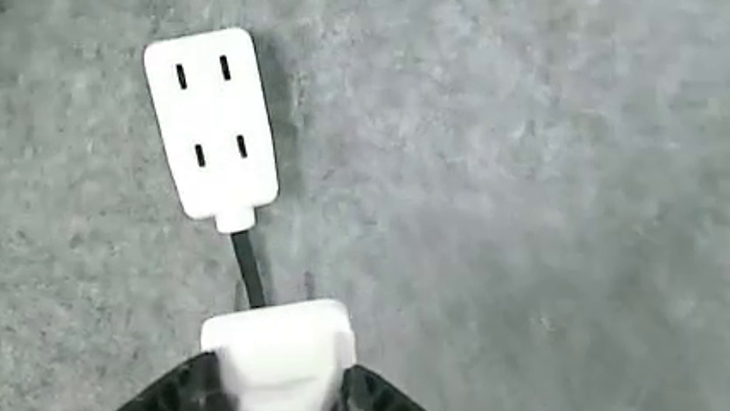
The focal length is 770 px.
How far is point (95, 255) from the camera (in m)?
0.23
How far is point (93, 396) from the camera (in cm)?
24.6
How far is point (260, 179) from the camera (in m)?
0.22
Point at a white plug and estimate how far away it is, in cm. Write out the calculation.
Position in the image: (203, 74)
Opposite edges: (194, 34), (235, 231)
Span in the image = √((235 - 194)² + (231 - 34)²) = 201 px
Real span ≈ 5.5 cm
Distance from the camera = focal length · real span / span in the image = 770 · 5.5 / 201 = 21.1 cm
